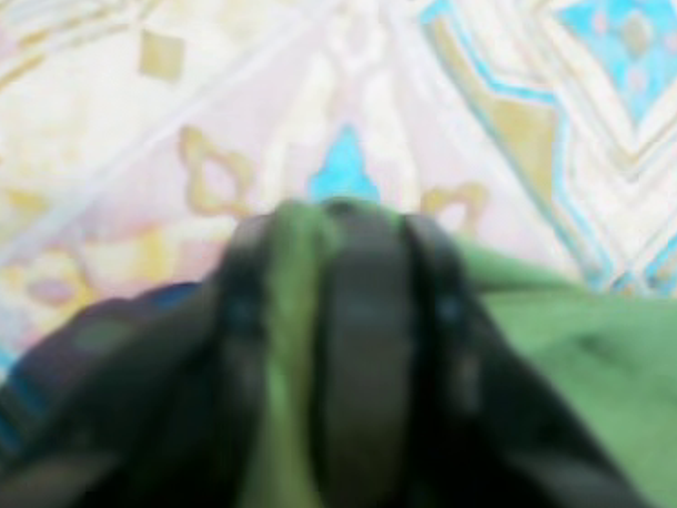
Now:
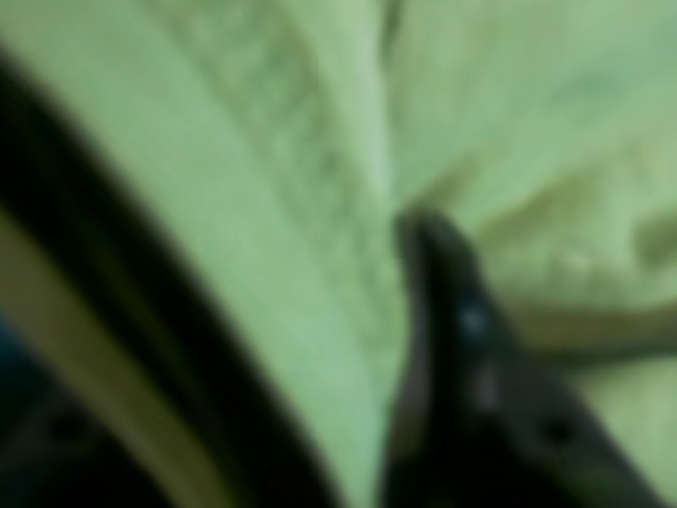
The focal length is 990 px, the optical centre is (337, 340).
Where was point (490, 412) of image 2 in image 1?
on the gripper
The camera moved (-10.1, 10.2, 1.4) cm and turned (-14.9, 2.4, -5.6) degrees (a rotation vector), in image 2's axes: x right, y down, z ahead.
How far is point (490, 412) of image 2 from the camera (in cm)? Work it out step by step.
Same point in image 1: it moves with the camera, so can't triangulate
Estimated depth ≈ 8.9 cm
